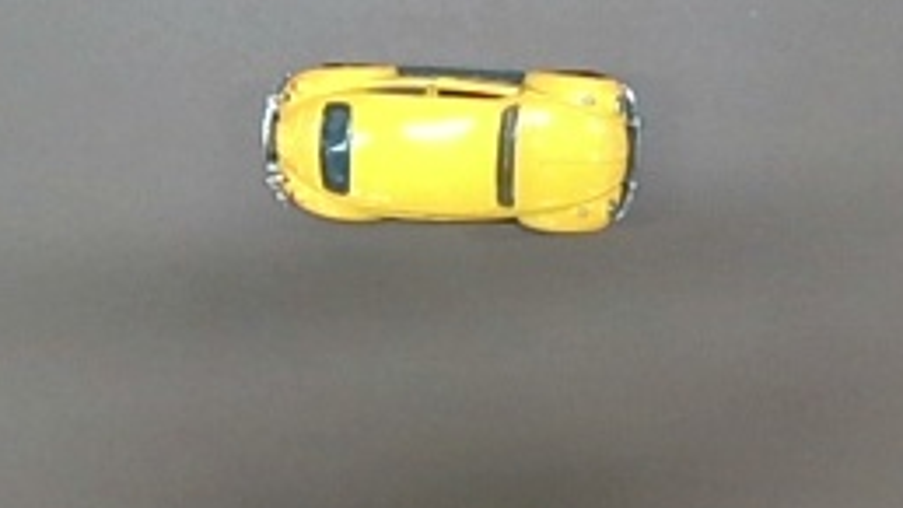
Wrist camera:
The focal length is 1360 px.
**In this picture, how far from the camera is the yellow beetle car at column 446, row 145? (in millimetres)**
Depth: 381 mm.

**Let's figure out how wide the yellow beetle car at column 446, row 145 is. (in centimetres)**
Around 4.4 cm, I'd say.

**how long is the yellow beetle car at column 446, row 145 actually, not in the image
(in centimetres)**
Somewhere around 10.8 cm.

